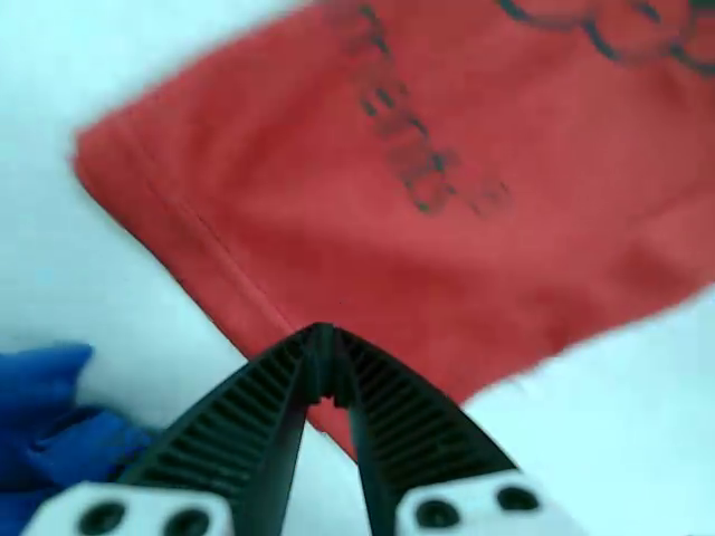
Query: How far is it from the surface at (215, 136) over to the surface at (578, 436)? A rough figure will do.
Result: 7 in or so.
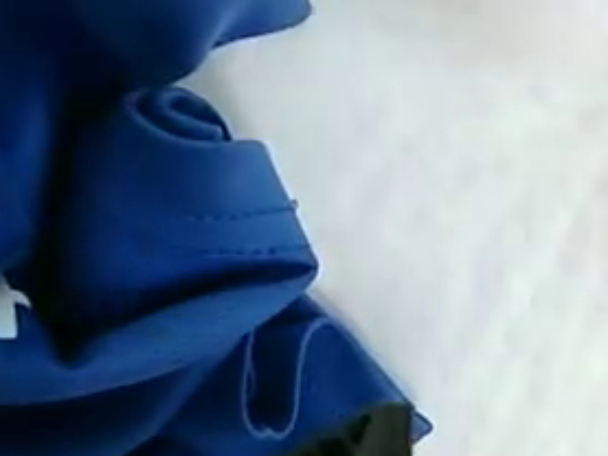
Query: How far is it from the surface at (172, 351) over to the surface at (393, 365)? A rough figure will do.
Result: 2 in or so.
